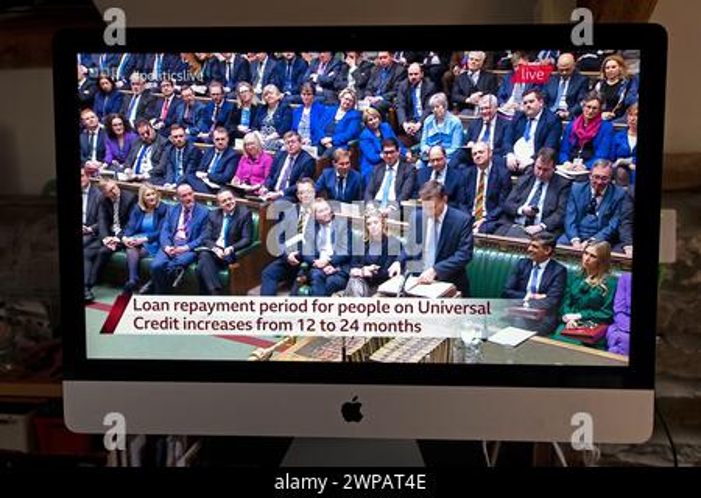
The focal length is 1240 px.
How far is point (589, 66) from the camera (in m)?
1.31
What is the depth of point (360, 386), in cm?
135.8
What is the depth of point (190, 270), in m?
1.37
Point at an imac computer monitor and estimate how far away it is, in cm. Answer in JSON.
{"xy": [363, 231], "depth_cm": 135.4}
